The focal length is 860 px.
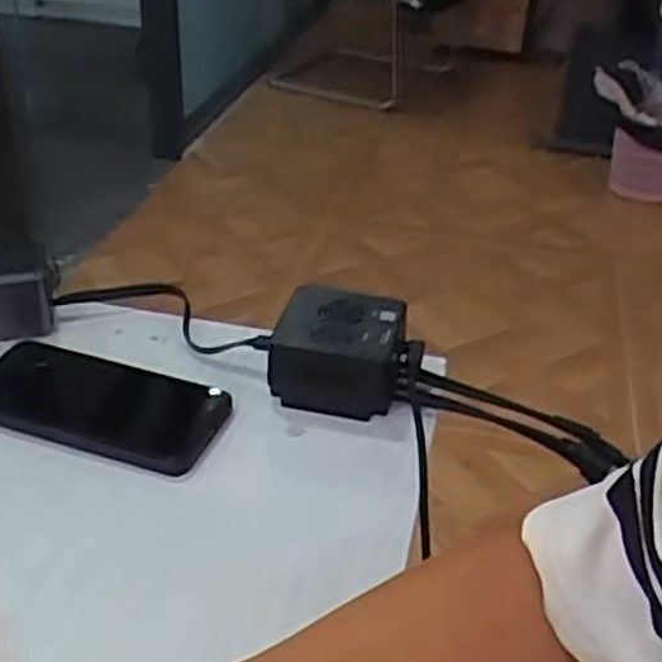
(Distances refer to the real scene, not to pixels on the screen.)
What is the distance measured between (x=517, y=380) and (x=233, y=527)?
1.590m

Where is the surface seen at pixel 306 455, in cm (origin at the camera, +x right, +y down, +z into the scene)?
(-1.5, 7.5, 52.1)

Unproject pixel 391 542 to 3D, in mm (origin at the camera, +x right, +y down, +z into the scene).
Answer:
(33, 114, 462)

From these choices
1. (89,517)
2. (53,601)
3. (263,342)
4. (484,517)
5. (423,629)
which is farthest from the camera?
(484,517)

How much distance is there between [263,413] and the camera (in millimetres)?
549

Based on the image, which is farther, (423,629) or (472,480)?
(472,480)

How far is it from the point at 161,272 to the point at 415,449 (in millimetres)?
1969

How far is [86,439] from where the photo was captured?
1.677ft

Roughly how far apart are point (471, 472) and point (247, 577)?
1310mm

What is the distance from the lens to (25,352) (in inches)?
22.64

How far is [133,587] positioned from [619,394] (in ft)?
5.661

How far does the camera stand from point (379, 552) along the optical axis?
1.501 feet

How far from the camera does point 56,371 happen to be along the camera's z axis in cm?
56.1

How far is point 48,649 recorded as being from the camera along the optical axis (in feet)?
1.310

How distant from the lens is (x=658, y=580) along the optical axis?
0.299m

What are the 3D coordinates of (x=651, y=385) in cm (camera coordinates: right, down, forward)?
(76.1, 13.0, 203.4)

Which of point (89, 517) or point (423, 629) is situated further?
point (89, 517)

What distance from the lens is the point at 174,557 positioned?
448 mm

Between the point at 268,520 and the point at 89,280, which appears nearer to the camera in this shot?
the point at 268,520

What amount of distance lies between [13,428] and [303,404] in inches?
6.89

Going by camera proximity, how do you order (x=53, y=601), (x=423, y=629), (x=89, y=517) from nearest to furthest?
(x=423, y=629) < (x=53, y=601) < (x=89, y=517)

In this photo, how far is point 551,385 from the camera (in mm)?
1975

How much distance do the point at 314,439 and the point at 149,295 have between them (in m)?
0.202
